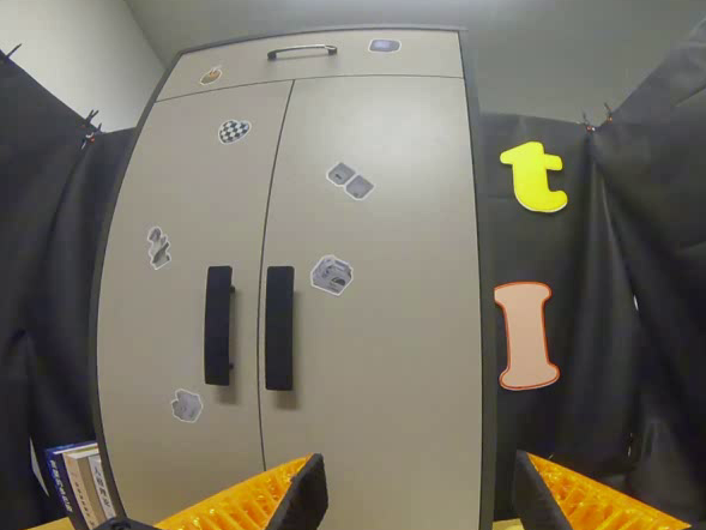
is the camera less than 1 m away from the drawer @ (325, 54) Yes.
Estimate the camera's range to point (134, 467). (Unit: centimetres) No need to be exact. Around 39 cm.
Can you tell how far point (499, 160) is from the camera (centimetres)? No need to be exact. It's 113 cm away.
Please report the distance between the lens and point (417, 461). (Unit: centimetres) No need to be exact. Depth: 37 cm.
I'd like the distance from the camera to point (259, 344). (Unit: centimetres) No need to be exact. The camera is 42 cm from point (259, 344).
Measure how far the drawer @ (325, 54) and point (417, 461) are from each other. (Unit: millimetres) Around 666 mm.
